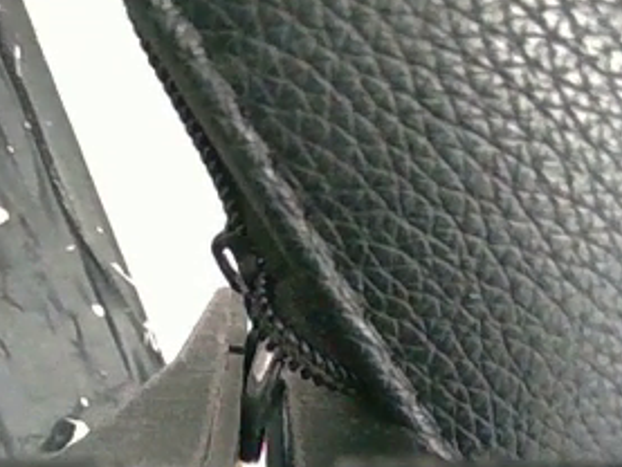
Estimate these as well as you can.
[request] Quick one: depth of the point at (479, 394)?
[A] 9.3 cm
[B] 3.0 cm
[C] 6.4 cm
[D] 4.4 cm
[reply] [A]
[request] Report the depth value at the point at (275, 25).
[A] 8.2 cm
[B] 13.9 cm
[C] 4.9 cm
[D] 23.5 cm
[reply] [A]
[request] Estimate the true distance between the point at (275, 25) and the point at (454, 391).
[A] 1.3 cm
[B] 2.3 cm
[C] 7.4 cm
[D] 4.1 cm
[reply] [D]
[request] Work out how far the point at (364, 135) is from the point at (403, 57).
[reply] 0.8 cm
[request] What distance is the point at (364, 135) from the camera at?
[A] 6.1 cm
[B] 8.5 cm
[reply] [B]
[request] What distance is the point at (486, 409) from the camera at?
[A] 9.3 cm
[B] 4.9 cm
[C] 2.6 cm
[D] 17.6 cm
[reply] [A]
[request] Checking: how far is the point at (430, 61) from the point at (479, 394)?
[A] 3.4 cm
[B] 2.3 cm
[reply] [A]
[request] the camera and the point at (403, 57) more than 20 cm apart?
[A] Yes
[B] No
[reply] [B]
